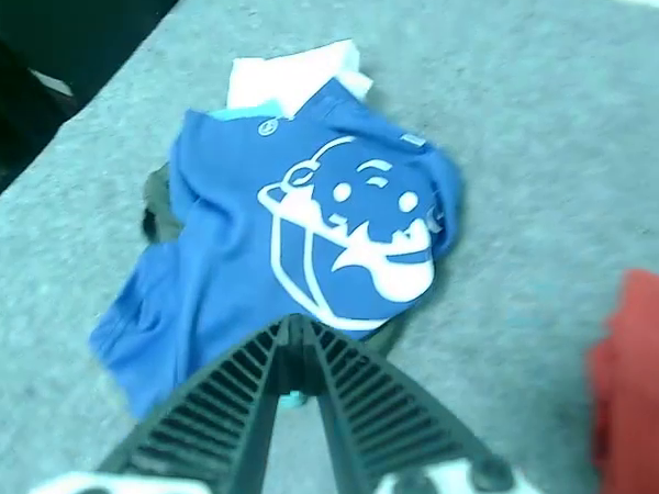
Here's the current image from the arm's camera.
Let me check the distance from the white garment seen at column 289, row 74 to the dark garment seen at column 159, row 210.
A) 3.2 inches
B) 6.1 inches
Answer: B)
Let me check the distance from the crumpled blue shirt seen at column 257, row 222 to point column 68, row 430.
A) 14.6 inches
B) 28.0 inches
C) 7.6 inches
D) 53.7 inches
Answer: C)
Let me check the distance from point column 333, row 284 to point column 383, row 244.
A) 0.9 inches
B) 1.6 inches
C) 0.5 inches
Answer: B)
Let me check the distance from point column 406, row 91 to point column 538, row 235.
A) 3.2 inches
B) 0.7 inches
C) 6.7 inches
D) 1.5 inches
Answer: C)
Let me check the distance from point column 51, row 67 to point column 356, row 183.
A) 28.9 inches
B) 55.3 inches
Answer: A)
Is the white garment seen at column 289, row 74 less than 12 inches out from the lens?
A) Yes
B) No
Answer: B)
What's the depth to the crumpled blue shirt seen at column 257, row 222?
A) 19.2 inches
B) 30.6 inches
C) 12.1 inches
Answer: C)
The dark garment seen at column 159, row 210 — depth?
A) 8.5 inches
B) 14.1 inches
Answer: B)
